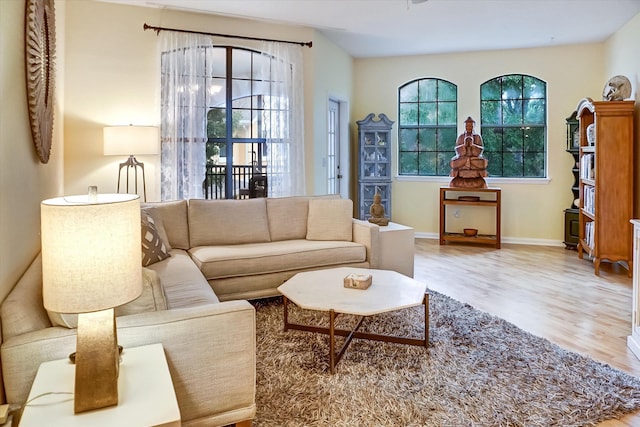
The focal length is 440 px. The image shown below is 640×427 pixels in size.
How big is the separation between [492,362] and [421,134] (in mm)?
4837

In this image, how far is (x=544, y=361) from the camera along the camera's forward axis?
2.54 meters

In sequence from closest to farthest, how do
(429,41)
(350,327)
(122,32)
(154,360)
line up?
(154,360) < (350,327) < (122,32) < (429,41)

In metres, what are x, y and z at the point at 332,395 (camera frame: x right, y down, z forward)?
(0.06, 0.90, 2.19)

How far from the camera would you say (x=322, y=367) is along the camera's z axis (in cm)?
248

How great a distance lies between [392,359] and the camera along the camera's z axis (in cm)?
259

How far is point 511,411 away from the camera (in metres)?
2.04

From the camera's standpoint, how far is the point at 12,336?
1434 mm

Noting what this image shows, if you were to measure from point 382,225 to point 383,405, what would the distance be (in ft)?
7.71

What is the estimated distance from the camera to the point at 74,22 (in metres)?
4.32

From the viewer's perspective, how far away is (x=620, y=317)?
334cm

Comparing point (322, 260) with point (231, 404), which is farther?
point (322, 260)

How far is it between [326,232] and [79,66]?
2.93 m

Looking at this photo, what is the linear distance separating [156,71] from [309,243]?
2.51 metres

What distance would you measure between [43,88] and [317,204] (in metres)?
2.42

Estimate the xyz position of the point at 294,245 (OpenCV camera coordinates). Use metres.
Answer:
(-0.22, 0.27, 3.80)

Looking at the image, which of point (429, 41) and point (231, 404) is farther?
point (429, 41)

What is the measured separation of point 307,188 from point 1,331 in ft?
13.8

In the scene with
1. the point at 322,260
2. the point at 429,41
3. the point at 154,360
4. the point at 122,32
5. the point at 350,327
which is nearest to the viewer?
the point at 154,360

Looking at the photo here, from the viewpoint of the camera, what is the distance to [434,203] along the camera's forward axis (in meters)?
6.82

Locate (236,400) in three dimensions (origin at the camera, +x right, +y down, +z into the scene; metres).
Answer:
(-0.32, 0.72, 1.71)

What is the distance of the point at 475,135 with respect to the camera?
624 centimetres

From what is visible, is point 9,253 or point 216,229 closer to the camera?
point 9,253
